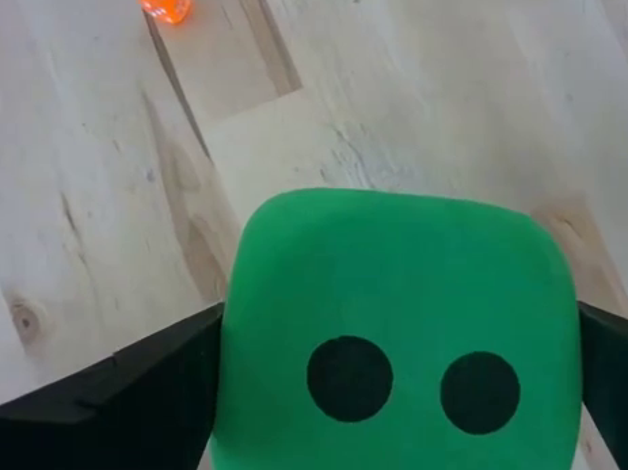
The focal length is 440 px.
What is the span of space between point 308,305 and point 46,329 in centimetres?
10.9

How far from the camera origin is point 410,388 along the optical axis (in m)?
0.094

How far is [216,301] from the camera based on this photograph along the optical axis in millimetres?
157

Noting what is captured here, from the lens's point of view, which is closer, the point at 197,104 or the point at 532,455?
the point at 532,455

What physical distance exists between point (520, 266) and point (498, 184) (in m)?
0.077

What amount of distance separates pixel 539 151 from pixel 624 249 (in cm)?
5.1

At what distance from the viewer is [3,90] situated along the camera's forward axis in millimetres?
162

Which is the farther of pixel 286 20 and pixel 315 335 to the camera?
pixel 286 20

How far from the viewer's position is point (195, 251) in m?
0.158

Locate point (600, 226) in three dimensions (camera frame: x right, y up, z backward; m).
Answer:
(0.109, 0.003, -0.157)

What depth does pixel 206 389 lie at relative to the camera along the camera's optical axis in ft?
0.297

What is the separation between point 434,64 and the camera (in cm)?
16.1

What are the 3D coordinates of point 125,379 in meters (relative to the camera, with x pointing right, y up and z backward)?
(-0.028, -0.022, -0.070)

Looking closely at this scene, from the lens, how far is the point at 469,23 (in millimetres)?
162

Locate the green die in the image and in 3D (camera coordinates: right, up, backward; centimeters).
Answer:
[398,337], at (1.8, -2.2, -9.3)

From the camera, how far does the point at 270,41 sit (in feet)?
0.532

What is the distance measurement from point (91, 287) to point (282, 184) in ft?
0.242
